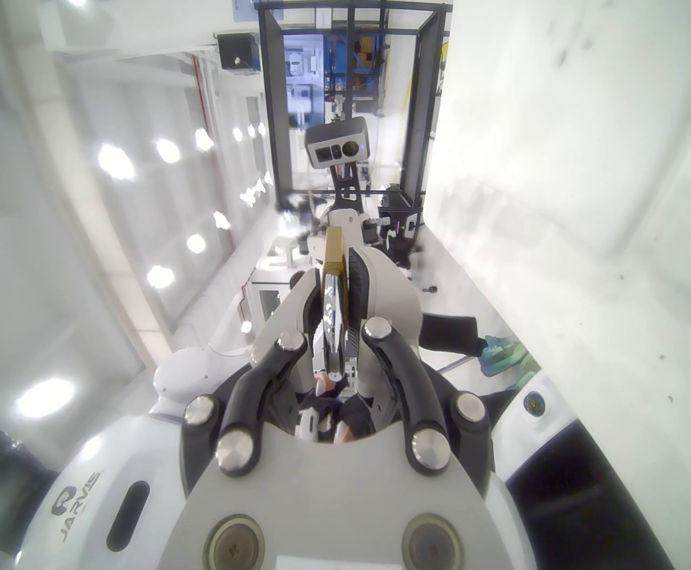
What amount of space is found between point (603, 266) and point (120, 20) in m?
4.87

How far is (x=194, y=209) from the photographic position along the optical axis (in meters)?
4.47

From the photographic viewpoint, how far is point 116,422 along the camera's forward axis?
36.8 centimetres

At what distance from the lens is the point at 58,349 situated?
294.9cm

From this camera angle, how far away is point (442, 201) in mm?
424

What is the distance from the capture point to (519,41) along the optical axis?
0.728 ft

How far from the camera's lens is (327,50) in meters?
2.99

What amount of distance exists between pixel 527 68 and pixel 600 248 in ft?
0.58

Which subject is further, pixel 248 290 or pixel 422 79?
pixel 248 290

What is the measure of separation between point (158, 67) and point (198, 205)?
205.3 cm

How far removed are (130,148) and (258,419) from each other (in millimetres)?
4606

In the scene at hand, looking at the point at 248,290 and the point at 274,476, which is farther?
the point at 248,290

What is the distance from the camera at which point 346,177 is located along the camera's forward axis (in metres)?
0.30

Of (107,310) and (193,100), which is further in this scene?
(193,100)

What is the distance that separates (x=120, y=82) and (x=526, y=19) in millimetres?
4640

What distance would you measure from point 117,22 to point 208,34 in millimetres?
1156

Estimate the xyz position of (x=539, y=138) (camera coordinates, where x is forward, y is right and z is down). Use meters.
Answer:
(0.210, 0.168, -0.117)

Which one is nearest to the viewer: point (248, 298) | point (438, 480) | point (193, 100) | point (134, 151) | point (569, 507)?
point (438, 480)

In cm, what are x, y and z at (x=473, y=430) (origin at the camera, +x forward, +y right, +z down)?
(6.6, 3.5, 4.1)

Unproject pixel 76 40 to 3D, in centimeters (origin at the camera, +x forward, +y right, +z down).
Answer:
(276.8, -328.9, -293.5)

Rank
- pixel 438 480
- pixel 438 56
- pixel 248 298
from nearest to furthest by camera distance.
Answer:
pixel 438 480, pixel 438 56, pixel 248 298

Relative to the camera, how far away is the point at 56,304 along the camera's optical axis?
114.41 inches

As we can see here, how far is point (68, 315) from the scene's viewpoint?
304.8cm
